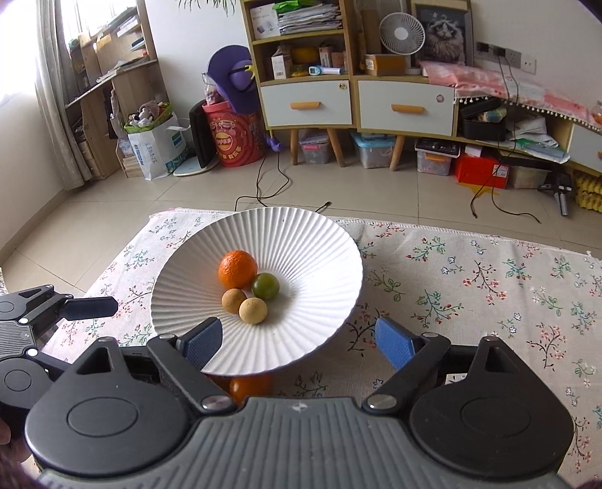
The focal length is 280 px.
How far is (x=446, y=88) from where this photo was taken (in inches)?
28.73

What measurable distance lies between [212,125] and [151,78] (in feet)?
2.341

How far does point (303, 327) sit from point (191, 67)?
155.8cm

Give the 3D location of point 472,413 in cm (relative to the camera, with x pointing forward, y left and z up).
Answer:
(4.6, -3.8, -3.5)

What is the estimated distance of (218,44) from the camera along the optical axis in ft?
3.434

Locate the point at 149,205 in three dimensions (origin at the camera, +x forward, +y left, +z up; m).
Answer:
(1.185, 0.706, 0.236)

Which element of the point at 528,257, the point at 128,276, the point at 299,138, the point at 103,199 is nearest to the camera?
the point at 528,257

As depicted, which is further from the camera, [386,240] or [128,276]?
[128,276]

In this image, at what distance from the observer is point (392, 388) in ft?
0.200

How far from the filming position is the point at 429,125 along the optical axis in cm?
85.2

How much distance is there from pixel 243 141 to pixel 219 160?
20.3 cm

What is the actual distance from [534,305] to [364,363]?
19.7 cm

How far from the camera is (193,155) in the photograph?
1.498 meters

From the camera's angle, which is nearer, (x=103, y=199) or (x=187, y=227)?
(x=187, y=227)

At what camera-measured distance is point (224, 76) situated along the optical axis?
977 mm

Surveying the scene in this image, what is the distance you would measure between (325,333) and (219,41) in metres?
1.438

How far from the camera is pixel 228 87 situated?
1005 millimetres

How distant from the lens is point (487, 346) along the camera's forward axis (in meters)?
0.075

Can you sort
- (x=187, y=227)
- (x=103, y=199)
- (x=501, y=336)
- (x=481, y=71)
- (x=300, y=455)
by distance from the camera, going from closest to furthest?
(x=300, y=455), (x=501, y=336), (x=187, y=227), (x=481, y=71), (x=103, y=199)

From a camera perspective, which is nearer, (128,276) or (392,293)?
(392,293)

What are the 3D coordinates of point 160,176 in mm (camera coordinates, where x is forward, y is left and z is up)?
(1409, 786, 450)

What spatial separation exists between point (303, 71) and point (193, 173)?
2.406 feet

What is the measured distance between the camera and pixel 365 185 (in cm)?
101.4
